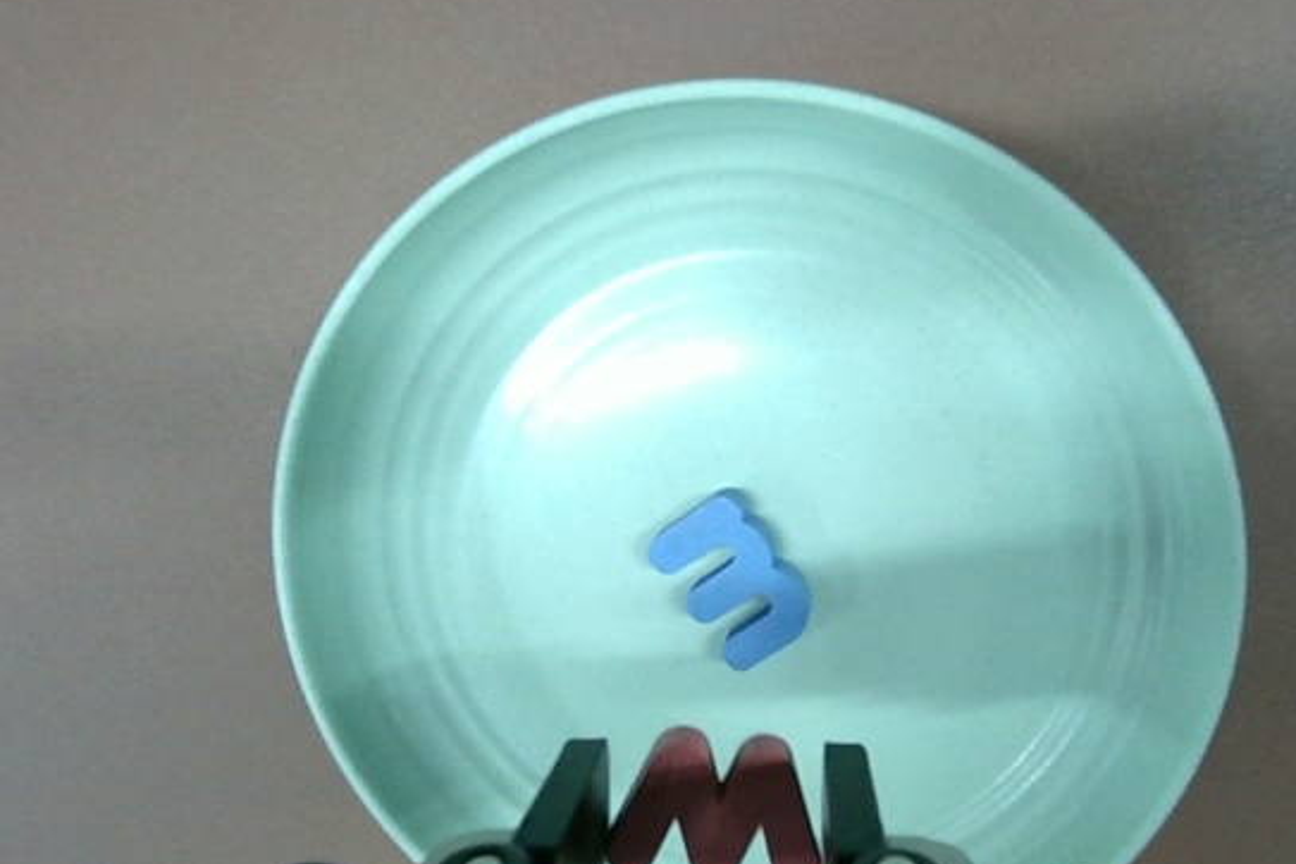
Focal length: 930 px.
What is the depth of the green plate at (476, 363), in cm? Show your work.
Real span ≈ 19.2 cm
Edges: (283, 447), (1240, 514)
Span in the image = √((1240 − 283)² + (514 − 447)²) = 959 px
Depth = focal length × real span ÷ span in the image = 930 × 19.2 ÷ 959 = 18.6 cm
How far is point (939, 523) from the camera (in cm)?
20.2
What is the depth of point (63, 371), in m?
0.224
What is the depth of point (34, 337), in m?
0.223
